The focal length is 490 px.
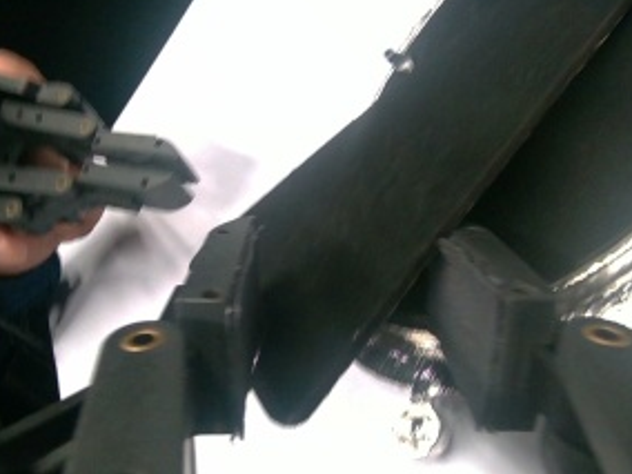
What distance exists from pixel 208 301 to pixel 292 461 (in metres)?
0.09

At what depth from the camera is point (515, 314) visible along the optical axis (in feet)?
0.22

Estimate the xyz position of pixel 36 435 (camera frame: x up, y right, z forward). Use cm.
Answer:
(-2.5, -3.5, 6.0)

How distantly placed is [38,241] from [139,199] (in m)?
0.05

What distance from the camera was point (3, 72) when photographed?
220mm

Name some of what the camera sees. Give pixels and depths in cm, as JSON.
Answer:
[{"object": "purse", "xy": [412, 147], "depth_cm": 10.6}, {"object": "clasp ball", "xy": [419, 428], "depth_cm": 11.7}]

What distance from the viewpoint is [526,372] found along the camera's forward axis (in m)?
0.07

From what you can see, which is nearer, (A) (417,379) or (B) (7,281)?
(A) (417,379)

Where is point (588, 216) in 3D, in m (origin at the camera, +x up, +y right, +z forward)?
(0.004, 0.051, 0.091)

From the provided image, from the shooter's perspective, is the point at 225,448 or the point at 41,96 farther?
the point at 41,96

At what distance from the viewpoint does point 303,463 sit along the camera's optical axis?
0.14 m

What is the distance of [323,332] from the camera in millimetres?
91

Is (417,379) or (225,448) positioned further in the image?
(225,448)

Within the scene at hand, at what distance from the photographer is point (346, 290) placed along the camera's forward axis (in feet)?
0.31

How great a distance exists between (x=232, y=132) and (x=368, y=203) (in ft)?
0.60

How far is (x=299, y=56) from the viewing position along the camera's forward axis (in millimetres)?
251

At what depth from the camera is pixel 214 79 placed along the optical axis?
0.33 metres
